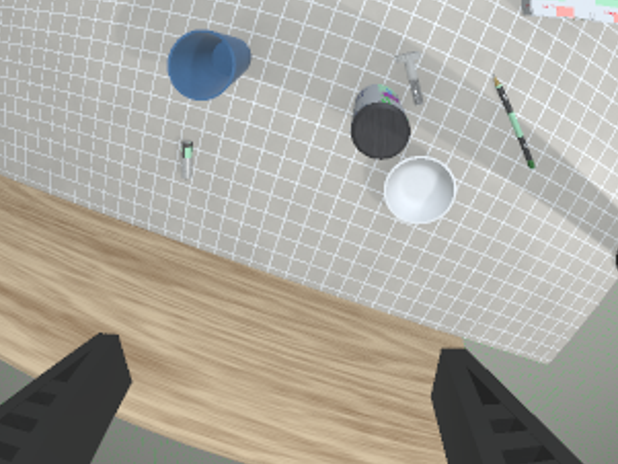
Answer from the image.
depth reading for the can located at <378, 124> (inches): 13.6
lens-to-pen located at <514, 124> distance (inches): 17.3
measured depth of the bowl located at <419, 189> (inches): 19.8
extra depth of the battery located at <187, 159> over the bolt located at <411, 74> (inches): 3.5
